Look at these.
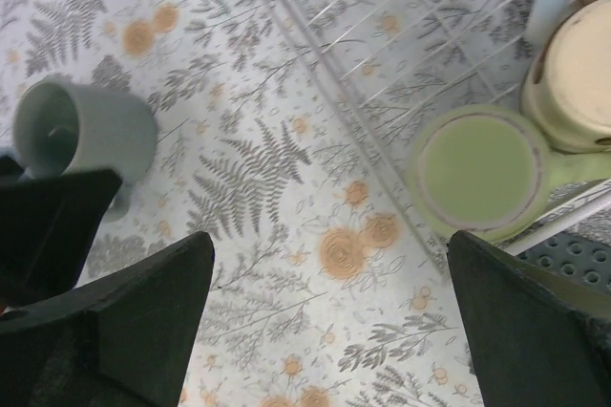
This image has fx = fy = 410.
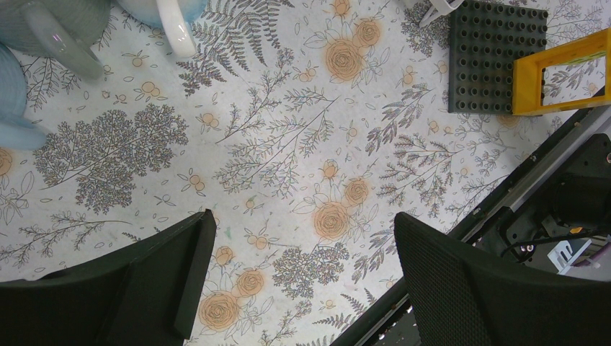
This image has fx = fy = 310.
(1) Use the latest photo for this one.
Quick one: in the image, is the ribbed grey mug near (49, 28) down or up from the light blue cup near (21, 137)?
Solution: up
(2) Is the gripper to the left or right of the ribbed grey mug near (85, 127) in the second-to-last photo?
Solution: right
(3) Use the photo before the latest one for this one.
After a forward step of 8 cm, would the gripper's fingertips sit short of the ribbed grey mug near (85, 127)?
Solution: yep
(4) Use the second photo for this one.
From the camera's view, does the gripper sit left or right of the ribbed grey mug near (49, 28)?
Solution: right
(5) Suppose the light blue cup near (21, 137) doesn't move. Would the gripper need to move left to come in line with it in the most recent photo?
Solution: yep
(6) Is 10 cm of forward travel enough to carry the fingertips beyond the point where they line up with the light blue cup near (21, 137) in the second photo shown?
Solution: yep
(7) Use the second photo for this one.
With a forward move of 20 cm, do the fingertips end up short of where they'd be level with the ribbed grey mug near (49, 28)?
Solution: nope
